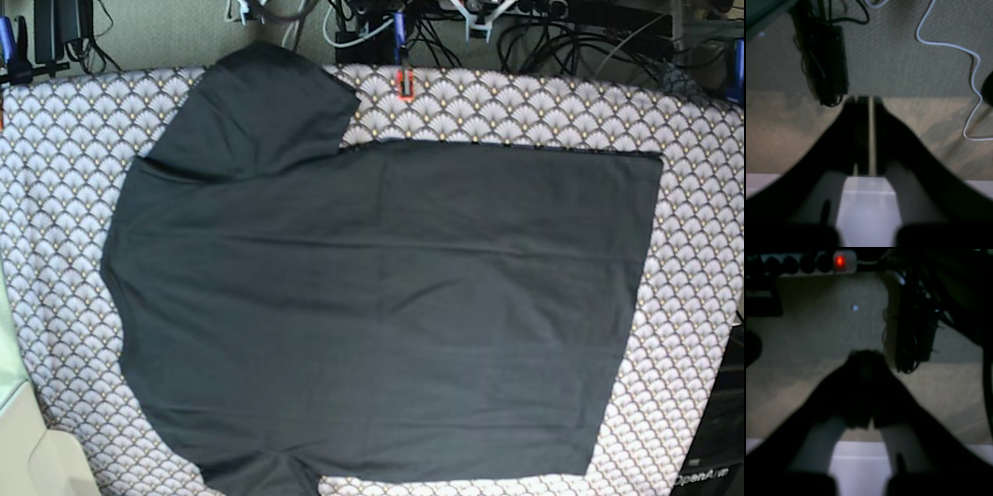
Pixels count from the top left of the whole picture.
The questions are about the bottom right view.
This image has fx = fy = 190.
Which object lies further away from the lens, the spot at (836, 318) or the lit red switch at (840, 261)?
The spot at (836, 318).
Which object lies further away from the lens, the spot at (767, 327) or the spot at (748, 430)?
The spot at (748, 430).
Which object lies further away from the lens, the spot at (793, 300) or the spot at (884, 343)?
The spot at (884, 343).
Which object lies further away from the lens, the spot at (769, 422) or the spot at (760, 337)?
The spot at (769, 422).
